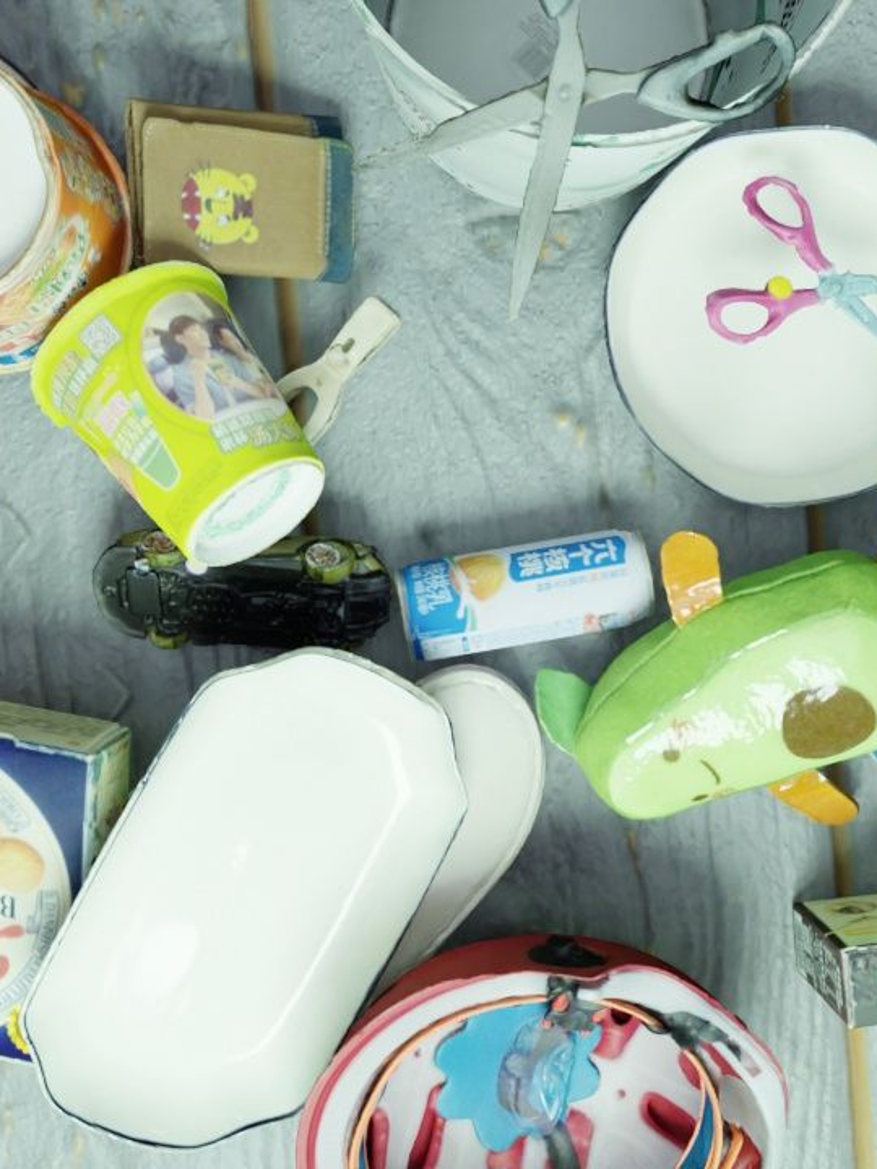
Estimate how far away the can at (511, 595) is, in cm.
80.6
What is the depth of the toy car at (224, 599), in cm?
79.6
